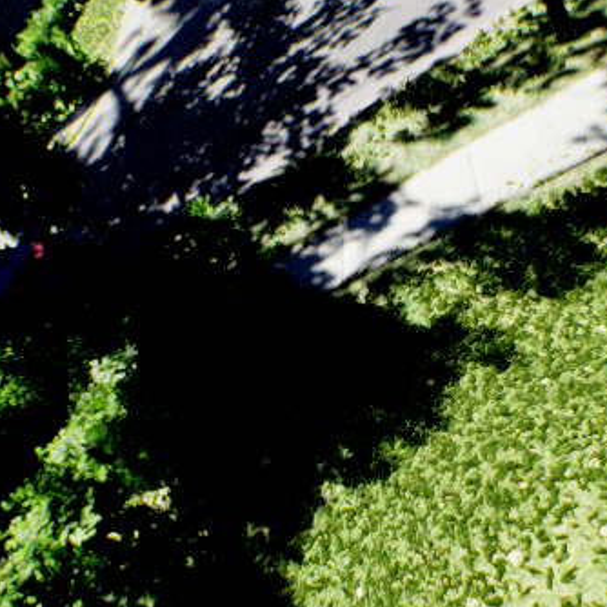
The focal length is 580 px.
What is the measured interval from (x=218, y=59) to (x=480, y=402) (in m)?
13.0

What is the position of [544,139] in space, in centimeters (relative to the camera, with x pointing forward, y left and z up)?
(584, -248, 165)

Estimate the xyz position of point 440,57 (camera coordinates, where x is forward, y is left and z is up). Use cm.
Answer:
(805, -191, 328)

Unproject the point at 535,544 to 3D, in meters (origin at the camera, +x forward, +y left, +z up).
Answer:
(3.43, -1.49, -1.54)

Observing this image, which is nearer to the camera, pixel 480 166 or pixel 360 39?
pixel 480 166

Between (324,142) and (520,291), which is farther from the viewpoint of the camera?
(324,142)

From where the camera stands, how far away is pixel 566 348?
4210mm

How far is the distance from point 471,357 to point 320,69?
24.8 ft

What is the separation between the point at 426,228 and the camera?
6322mm

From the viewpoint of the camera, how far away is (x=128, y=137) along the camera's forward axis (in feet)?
55.0

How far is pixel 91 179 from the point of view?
1691 cm

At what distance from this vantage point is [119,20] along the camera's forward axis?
25.7 m

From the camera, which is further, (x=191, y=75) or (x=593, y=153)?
(x=191, y=75)

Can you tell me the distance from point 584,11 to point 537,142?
6.20 ft

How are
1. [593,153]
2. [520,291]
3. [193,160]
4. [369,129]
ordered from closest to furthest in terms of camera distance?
[520,291] < [593,153] < [369,129] < [193,160]

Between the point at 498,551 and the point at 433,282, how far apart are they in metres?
2.85

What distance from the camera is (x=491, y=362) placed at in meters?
4.59

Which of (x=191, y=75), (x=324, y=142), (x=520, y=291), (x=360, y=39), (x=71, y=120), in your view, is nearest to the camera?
(x=520, y=291)

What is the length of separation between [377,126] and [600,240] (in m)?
4.14

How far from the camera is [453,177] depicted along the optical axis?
6.49m

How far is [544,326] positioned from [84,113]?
67.9 ft

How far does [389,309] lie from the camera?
5.90m

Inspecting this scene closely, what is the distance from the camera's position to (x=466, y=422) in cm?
429
